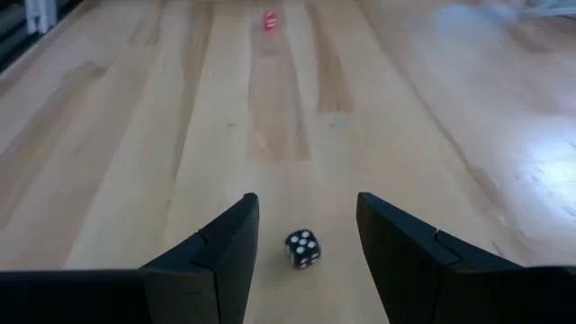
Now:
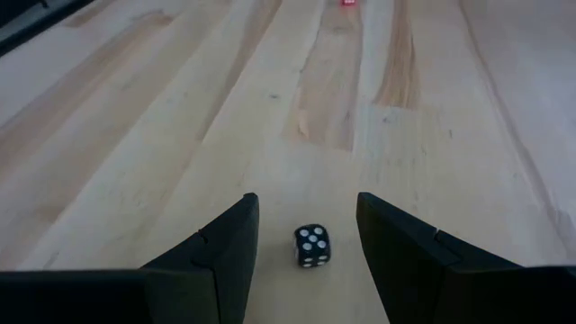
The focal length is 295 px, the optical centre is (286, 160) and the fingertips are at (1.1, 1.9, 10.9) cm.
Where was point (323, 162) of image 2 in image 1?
[290, 174]
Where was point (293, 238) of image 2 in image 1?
[285, 246]
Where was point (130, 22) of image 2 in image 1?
[61, 80]
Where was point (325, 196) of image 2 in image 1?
[301, 203]
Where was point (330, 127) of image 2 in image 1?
[287, 141]
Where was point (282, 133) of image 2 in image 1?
[247, 156]
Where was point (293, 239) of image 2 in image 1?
[285, 247]
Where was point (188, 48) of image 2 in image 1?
[132, 95]
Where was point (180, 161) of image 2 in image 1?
[162, 201]
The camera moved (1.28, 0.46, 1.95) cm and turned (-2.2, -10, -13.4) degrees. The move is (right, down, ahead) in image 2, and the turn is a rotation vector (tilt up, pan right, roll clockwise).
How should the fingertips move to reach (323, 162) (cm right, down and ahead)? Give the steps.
In image 1: (290, 174)
Lens distortion: small
With the camera's turn undone = (290, 174) rotated by (2.2, 10, 13.4) degrees = (340, 170)
Disparity in x = 340 - 323 = 17 px
Pixels from centre = 340 - 286 = 54 px
Depth = (focal length × move right - pixels from centre × move ahead) / disparity = (295 × 1.28 - 54 × 1.95) / 17 = (377.6 - 105.3) / 17 = 272.3 / 17 = 16.0 cm
Right of the camera = (x - centre x) × depth / focal length = (323 - 286) × 16.0 / 295 = 2.0 cm
Down from the camera = (y - centre y) × depth / focal length = (162 - 160) × 16.0 / 295 = 0.1 cm
Offset = (right, down, depth) - fingertips = (2.0, 0.1, 16.0) - (1.1, 1.9, 10.9) = (0.9, -1.8, 5.1) cm
If I closed now, would that point be between the fingertips? no
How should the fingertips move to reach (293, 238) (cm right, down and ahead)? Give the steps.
In image 1: (285, 246)
Lens distortion: small
With the camera's turn undone = (285, 246) rotated by (2.2, 10, 13.4) degrees = (318, 238)
Disparity in x = 318 - 293 = 25 px
Pixels from centre = 318 - 286 = 32 px
Depth = (focal length × move right - pixels from centre × move ahead) / disparity = (295 × 1.28 - 32 × 1.95) / 25 = (377.6 - 62.4) / 25 = 315.2 / 25 = 12.6 cm
Right of the camera = (x - centre x) × depth / focal length = (293 - 286) × 12.6 / 295 = 0.3 cm
Down from the camera = (y - centre y) × depth / focal length = (238 - 160) × 12.6 / 295 = 3.3 cm
Offset = (right, down, depth) - fingertips = (0.3, 3.3, 12.6) - (1.1, 1.9, 10.9) = (-0.8, 1.4, 1.7) cm
If I closed now, would that point be between the fingertips? no
